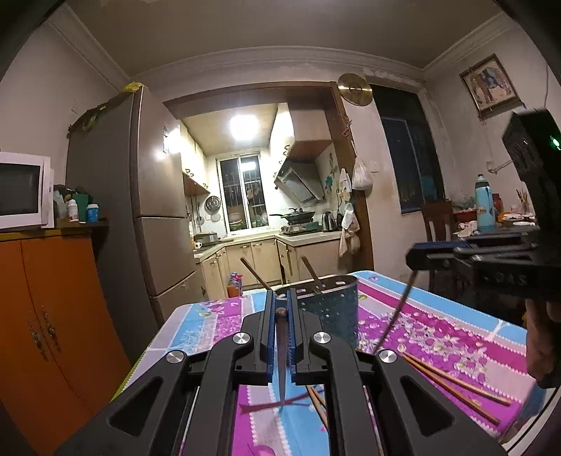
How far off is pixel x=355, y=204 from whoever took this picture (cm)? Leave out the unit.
164

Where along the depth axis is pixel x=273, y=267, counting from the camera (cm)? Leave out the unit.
328

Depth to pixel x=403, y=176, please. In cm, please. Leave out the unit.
170

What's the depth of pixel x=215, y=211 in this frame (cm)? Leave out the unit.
353

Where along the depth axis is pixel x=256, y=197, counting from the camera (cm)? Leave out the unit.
379

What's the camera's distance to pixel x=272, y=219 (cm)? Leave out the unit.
373

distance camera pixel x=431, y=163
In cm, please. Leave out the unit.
180

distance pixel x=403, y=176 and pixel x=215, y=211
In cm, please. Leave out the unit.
289

